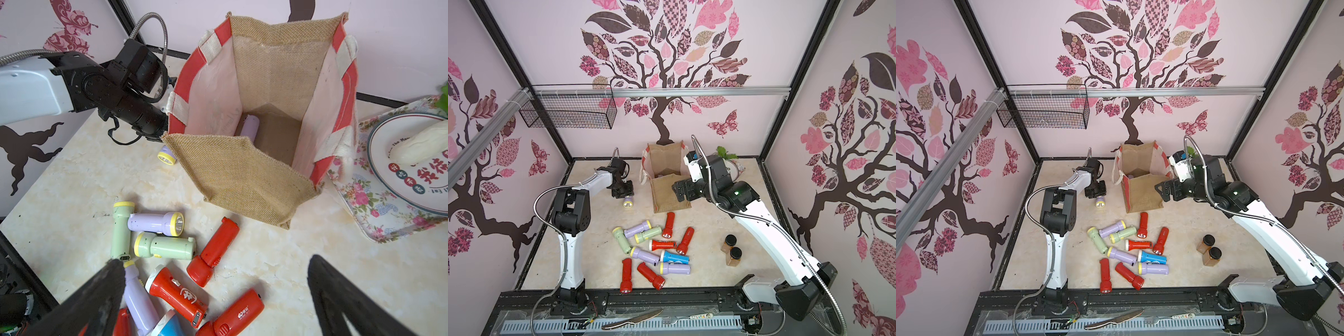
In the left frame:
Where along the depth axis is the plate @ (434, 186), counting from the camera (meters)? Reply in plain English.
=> Around 0.370 meters.
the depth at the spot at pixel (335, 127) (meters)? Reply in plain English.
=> Roughly 0.223 meters.
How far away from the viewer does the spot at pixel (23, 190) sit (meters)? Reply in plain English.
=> Its depth is about 0.576 meters.
